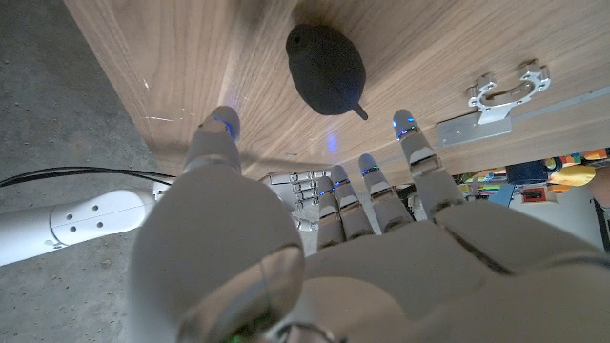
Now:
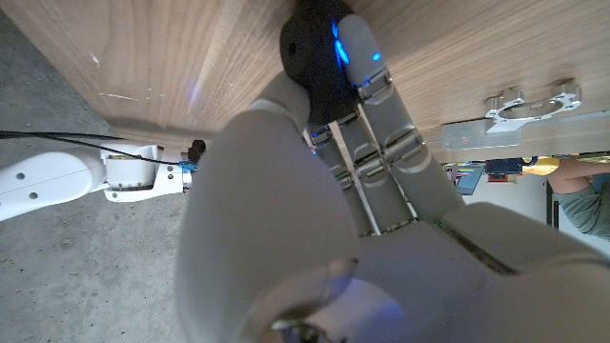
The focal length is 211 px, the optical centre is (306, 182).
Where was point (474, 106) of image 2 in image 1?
[458, 99]
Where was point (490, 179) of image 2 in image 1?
[525, 199]
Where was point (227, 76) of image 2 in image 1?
[241, 90]
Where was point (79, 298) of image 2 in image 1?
[111, 318]
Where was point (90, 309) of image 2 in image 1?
[119, 329]
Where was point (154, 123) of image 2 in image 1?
[185, 145]
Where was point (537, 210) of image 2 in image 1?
[588, 231]
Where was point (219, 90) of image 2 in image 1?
[236, 104]
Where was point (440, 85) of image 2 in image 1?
[418, 79]
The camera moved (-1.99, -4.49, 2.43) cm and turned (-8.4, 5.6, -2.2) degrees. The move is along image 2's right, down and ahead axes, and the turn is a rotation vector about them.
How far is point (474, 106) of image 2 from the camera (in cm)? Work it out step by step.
In image 1: (458, 99)
Lens distortion: small, but non-square pixels can throw off triangulation
Depth by eye ≈ 22.1 cm
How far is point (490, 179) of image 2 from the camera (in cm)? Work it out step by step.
In image 1: (525, 199)
Lens distortion: small
Corrected for the turn = (525, 199) rotated by (8.4, -5.6, 2.2) degrees = (485, 175)
Parallax in x = 485 − 490 = -5 px, too small to triangulate
Depth by eye ≈ 175.5 cm
